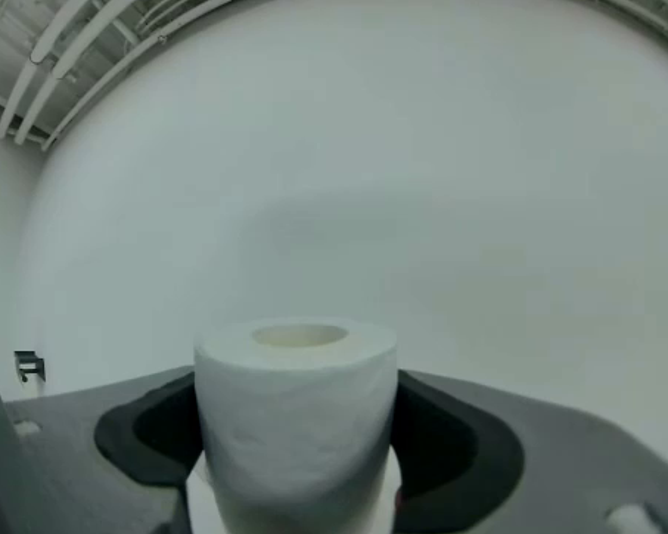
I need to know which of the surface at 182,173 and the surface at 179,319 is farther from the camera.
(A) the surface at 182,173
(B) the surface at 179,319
(A) the surface at 182,173
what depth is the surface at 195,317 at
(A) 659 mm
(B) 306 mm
(B) 306 mm
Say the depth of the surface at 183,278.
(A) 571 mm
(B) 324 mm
(B) 324 mm
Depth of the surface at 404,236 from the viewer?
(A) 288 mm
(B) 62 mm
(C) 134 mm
(A) 288 mm
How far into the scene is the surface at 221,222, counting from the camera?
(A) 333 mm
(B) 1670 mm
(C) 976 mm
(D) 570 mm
(A) 333 mm
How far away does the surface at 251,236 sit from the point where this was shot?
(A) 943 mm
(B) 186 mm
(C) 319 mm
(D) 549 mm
(C) 319 mm
